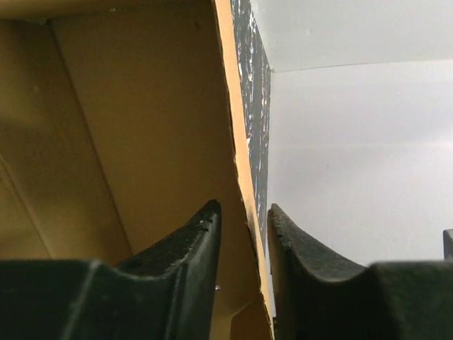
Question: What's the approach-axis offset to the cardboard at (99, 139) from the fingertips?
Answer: Around 0.04 meters

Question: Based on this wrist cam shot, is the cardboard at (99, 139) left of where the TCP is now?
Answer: Yes

